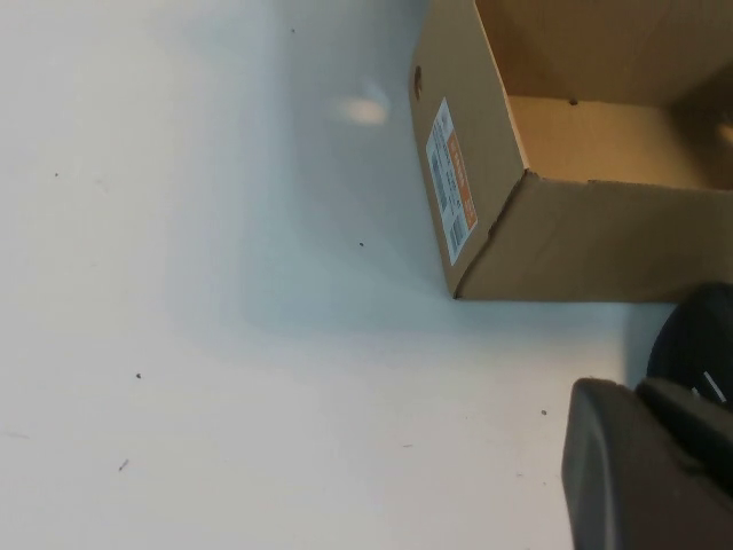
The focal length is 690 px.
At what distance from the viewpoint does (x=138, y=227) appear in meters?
0.441

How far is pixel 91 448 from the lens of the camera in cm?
36.3

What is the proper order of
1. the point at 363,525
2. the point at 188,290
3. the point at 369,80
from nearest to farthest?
the point at 363,525
the point at 188,290
the point at 369,80

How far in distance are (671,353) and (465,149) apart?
0.184 metres

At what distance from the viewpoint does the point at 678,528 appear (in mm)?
70

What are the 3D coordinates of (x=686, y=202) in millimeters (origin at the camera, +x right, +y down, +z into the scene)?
(182, -50, 395)

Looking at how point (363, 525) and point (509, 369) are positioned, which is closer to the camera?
point (363, 525)

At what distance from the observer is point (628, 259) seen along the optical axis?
44.4 cm

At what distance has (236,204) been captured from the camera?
1.530 feet

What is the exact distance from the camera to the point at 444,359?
0.436 m

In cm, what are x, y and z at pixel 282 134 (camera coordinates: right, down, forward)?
(-5.9, -11.4, 50.9)

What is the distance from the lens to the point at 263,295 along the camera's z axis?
0.433 m

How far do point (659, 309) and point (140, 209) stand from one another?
1.185 feet

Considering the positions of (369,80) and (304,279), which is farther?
(369,80)

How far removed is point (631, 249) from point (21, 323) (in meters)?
0.362

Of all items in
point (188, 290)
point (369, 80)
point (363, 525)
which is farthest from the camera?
point (369, 80)

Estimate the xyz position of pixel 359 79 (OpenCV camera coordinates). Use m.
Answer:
(-0.003, -0.169, 0.558)

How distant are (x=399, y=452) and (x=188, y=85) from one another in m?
0.310

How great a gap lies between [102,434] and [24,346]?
0.069 m

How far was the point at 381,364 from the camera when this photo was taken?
1.392 ft

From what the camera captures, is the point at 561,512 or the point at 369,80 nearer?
the point at 561,512

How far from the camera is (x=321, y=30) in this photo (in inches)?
22.84

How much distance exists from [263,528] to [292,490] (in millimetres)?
24
